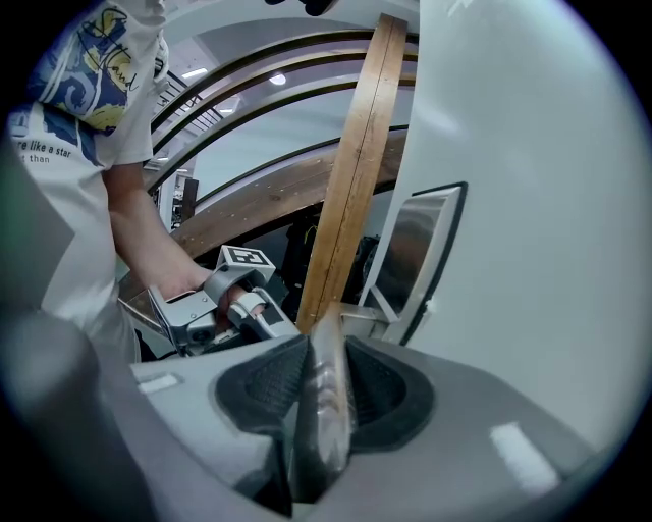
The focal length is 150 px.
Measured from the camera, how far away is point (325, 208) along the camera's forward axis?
0.48 metres

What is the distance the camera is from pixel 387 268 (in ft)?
0.47

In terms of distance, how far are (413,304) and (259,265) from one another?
0.18 metres

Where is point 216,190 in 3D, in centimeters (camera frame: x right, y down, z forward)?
(-137.6, -87.0, 157.2)

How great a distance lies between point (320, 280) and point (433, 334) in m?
0.48

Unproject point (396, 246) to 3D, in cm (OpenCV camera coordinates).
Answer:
(6.4, -1.3, 13.6)

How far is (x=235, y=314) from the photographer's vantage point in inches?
5.80

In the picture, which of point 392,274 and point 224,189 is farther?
point 224,189

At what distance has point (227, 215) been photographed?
0.61m

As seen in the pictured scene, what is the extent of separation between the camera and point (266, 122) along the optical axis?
4.825 feet

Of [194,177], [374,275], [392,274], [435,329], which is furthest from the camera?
[194,177]

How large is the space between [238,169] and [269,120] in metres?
0.74

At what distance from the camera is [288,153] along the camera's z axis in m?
1.59

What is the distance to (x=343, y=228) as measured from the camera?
19.61 inches

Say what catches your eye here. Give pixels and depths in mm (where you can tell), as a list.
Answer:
- handle (318, 428)
- arch (267, 196): 595 mm
- plate (413, 255): 106 mm

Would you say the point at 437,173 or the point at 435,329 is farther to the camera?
the point at 437,173

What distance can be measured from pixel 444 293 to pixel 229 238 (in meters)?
0.77

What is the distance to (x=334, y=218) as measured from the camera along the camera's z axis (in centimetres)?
48.8
